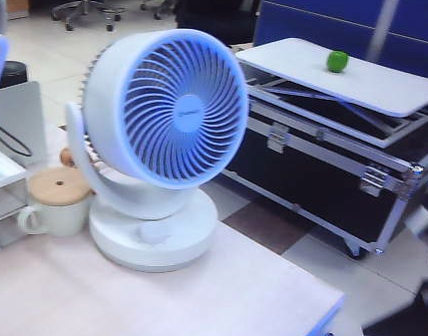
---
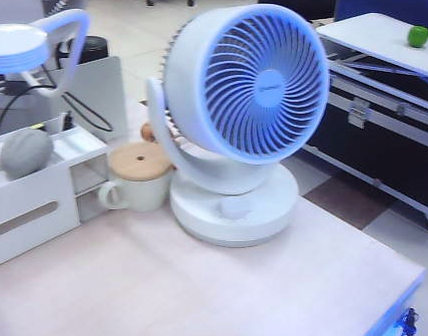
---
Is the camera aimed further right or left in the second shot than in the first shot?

left

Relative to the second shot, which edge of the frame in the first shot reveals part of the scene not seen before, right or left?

right

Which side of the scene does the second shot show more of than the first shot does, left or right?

left

